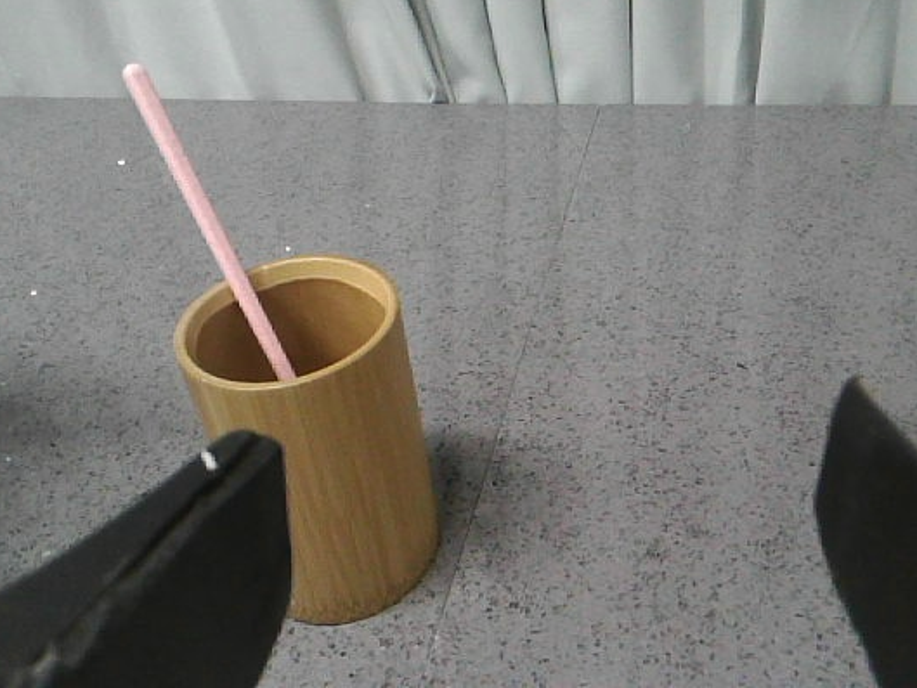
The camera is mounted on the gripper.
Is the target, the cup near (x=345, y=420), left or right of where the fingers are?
left
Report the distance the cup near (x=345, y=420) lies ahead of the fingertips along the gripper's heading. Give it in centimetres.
16.6 cm
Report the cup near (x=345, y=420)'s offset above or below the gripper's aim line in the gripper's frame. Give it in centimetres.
down 9.2 cm
